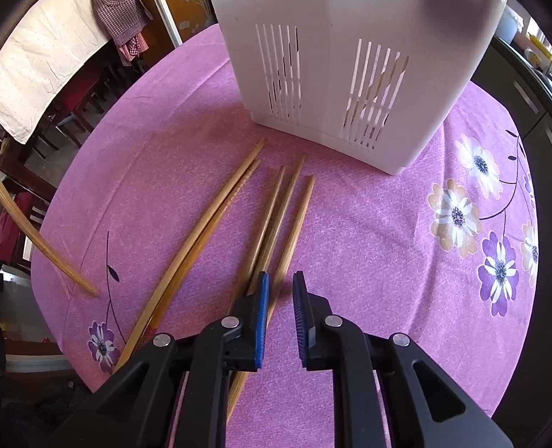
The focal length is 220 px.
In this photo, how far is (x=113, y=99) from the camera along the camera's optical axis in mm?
1479

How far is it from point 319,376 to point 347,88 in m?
0.17

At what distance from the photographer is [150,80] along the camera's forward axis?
0.24 meters

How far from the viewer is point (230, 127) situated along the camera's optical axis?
177 mm

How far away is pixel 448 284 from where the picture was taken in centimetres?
11.7

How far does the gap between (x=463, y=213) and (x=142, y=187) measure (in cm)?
27.6

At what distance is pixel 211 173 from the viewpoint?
0.535 ft

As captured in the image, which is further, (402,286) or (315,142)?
(315,142)

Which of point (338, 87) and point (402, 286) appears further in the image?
point (402, 286)

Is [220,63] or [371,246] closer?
[371,246]

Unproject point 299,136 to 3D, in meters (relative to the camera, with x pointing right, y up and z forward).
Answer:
(0.018, 0.069, 0.163)

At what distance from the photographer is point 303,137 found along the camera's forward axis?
16.2 cm

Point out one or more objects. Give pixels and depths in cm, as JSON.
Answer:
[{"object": "tablecloth", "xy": [369, 242], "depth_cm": 13.4}]

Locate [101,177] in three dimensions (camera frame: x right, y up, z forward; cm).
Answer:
(-18.9, 5.1, 18.1)

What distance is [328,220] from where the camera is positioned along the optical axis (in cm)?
14.2

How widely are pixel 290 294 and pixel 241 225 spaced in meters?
0.06

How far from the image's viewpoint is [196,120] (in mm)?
186

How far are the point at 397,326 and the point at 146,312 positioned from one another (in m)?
0.17
